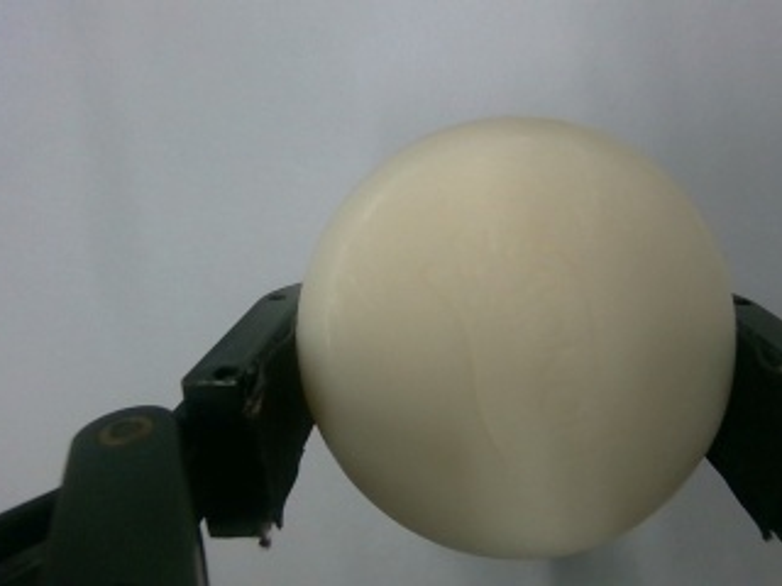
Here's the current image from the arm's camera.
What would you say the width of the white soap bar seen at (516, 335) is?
About 0.055 metres across.
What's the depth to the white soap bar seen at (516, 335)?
That's 0.060 metres.
